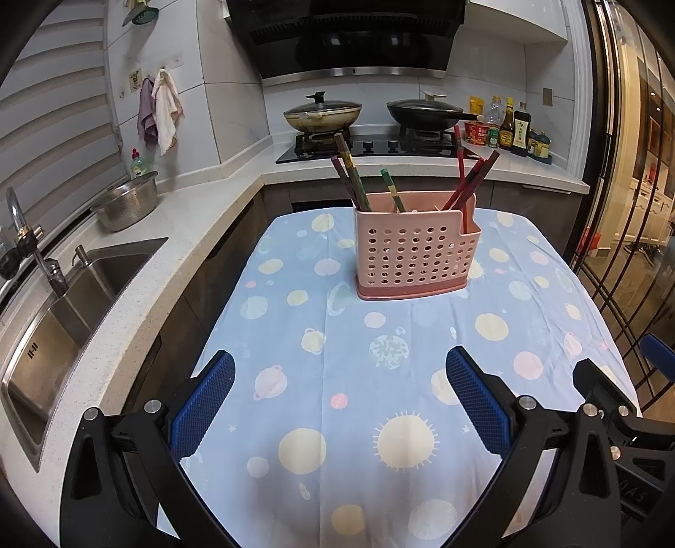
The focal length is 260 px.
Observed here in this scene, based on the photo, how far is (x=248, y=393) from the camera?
278mm

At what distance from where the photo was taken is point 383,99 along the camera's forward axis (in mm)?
1063

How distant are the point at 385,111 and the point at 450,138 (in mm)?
385

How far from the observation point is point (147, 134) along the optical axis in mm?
614

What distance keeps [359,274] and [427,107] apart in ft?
2.647

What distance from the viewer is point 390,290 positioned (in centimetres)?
37.9

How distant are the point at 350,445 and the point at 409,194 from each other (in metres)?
0.325

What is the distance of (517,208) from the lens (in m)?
0.789

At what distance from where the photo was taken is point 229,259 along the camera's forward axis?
60.2 centimetres

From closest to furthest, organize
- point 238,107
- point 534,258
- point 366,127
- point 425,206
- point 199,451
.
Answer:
point 199,451 → point 425,206 → point 534,258 → point 238,107 → point 366,127

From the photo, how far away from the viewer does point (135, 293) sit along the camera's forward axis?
13.67 inches

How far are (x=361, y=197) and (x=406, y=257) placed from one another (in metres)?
0.107

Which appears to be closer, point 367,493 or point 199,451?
point 367,493

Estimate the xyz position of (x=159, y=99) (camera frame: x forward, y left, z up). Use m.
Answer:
(0.545, 0.580, 0.566)

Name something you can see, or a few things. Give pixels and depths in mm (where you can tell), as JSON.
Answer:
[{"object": "pink perforated utensil holder", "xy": [416, 252], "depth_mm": 334}, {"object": "steel sink", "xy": [63, 304]}, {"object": "metal bowl", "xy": [127, 207], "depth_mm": 578}, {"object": "blue planet-print tablecloth", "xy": [338, 358], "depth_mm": 311}]

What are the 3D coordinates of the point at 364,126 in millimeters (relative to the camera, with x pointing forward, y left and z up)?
(1156, -133, 740)

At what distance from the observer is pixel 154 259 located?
0.427 metres

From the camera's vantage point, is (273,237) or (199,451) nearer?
(199,451)
